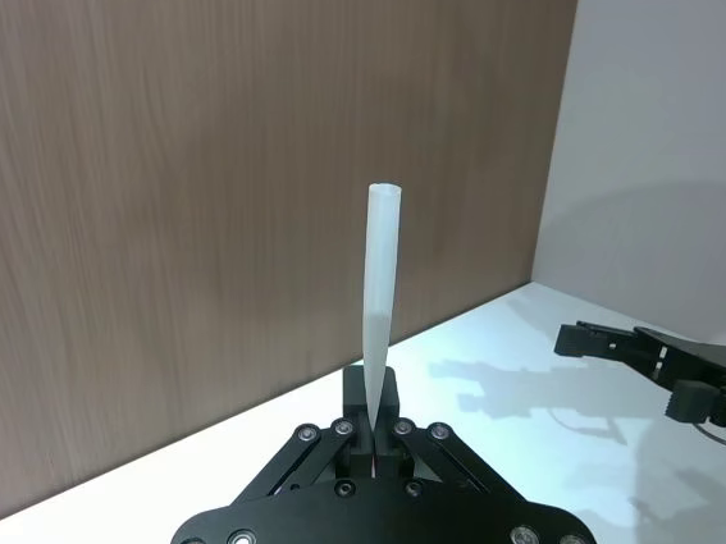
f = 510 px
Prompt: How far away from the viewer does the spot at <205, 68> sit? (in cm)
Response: approx. 42.3 cm

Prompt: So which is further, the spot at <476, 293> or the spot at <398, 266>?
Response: the spot at <476, 293>

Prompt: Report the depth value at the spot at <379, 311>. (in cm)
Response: approx. 15.0 cm

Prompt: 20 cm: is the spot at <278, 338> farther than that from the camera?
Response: yes

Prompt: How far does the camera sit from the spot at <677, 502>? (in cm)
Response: approx. 47.5 cm

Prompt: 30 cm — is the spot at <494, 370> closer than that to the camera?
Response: no

